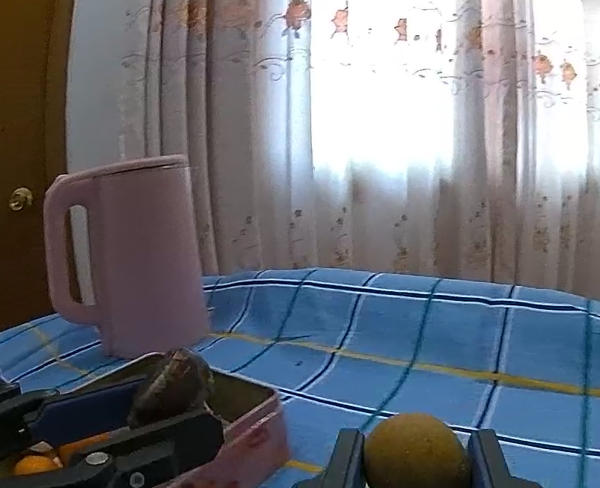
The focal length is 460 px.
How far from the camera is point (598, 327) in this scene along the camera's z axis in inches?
12.57

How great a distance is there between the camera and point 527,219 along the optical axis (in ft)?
5.01

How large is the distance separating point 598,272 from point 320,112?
4.795 feet

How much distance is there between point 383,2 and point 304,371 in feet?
3.92

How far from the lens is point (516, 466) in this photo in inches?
9.22

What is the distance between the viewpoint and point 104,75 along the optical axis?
100.5 cm

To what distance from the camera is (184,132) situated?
1050 mm

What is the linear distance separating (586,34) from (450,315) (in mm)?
1872

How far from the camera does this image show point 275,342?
479 mm

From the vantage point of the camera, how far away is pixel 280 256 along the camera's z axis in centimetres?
120.7

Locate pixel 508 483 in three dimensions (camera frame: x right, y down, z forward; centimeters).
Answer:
(4.2, 5.0, 7.9)

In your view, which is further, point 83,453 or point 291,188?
point 291,188

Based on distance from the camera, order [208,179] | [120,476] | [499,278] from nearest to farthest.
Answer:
1. [120,476]
2. [208,179]
3. [499,278]

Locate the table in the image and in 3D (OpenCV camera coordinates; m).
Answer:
(557,409), at (0.188, 0.121, 0.285)

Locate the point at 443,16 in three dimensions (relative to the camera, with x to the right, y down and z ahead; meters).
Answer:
(0.410, -0.753, 1.311)

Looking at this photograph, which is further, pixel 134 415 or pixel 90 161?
pixel 90 161

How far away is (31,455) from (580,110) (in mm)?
2045

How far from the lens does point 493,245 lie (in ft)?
4.72
